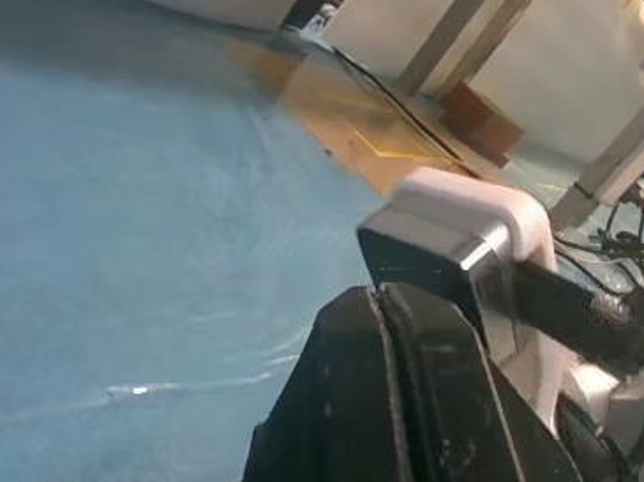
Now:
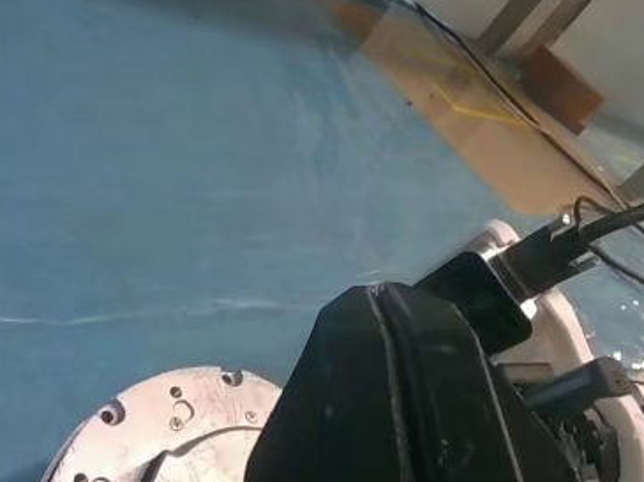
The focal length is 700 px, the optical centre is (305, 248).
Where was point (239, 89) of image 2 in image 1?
[142, 151]
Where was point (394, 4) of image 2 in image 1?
[312, 51]
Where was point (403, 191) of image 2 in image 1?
[322, 244]
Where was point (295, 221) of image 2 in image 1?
[203, 290]
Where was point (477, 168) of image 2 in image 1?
hidden
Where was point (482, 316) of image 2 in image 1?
hidden
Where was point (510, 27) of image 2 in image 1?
[428, 67]
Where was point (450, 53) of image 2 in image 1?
[371, 96]
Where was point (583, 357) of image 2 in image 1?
hidden
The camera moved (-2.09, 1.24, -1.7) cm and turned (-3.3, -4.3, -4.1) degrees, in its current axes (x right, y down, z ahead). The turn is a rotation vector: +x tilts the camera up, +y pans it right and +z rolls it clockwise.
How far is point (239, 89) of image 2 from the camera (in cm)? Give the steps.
Match in image 1: (142, 151)
Lens distortion: small
Without the rotation = (142, 151) rotated by (3.3, 4.3, 4.1) degrees = (204, 102)
Disparity in x = 204 - 239 = -35 px
Pixels from centre = 204 - 305 = -101 px
Depth = (focal length * move right - pixels from centre * move ahead) / disparity = (700 * (-2.09) - (-101) * (-1.7)) / (-35) = (-1463 - 171.7) / (-35) = -1634.7 / (-35) = 46.7 cm
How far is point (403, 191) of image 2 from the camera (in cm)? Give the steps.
Match in image 1: (322, 244)
Lens distortion: small
Without the rotation = (322, 244) rotated by (3.3, 4.3, 4.1) degrees = (377, 207)
Disparity in x = 377 - 403 = -26 px
Pixels from centre = 377 - 305 = 72 px
Depth = (focal length * move right - pixels from centre * move ahead) / disparity = (700 * (-2.09) - 72 * (-1.7)) / (-26) = (-1463 - (-122.4)) / (-26) = -1340.6 / (-26) = 51.6 cm
